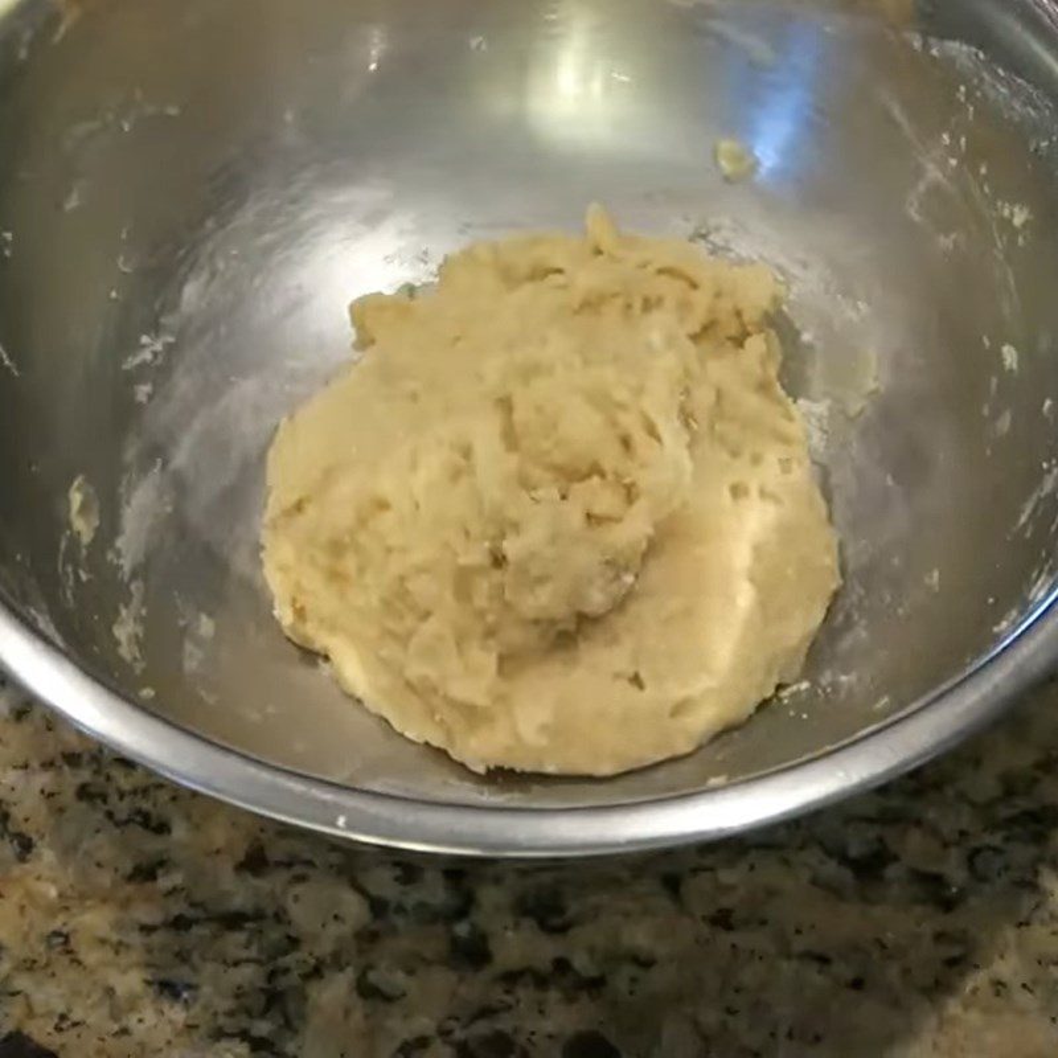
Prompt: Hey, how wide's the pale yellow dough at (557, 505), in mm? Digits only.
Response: 145

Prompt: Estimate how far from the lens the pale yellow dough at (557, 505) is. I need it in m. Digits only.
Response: 0.577

